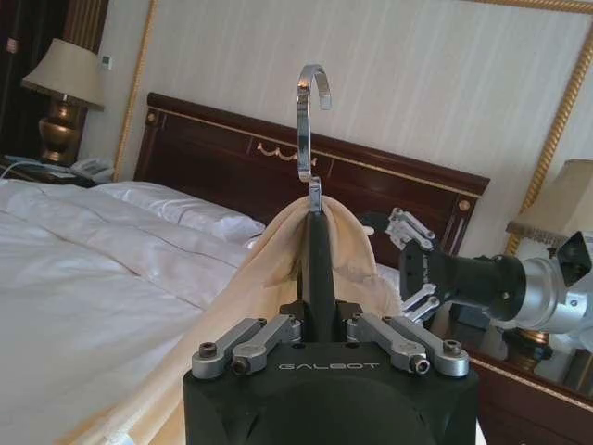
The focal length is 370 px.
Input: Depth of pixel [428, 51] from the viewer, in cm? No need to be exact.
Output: Around 173 cm
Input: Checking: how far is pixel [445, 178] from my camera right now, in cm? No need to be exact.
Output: Around 167 cm
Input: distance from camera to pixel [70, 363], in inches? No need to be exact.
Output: Around 23 in
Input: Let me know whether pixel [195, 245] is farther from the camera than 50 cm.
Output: Yes
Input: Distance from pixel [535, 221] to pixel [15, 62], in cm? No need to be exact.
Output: Around 375 cm
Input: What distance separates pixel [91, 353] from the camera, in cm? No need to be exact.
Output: Around 61 cm
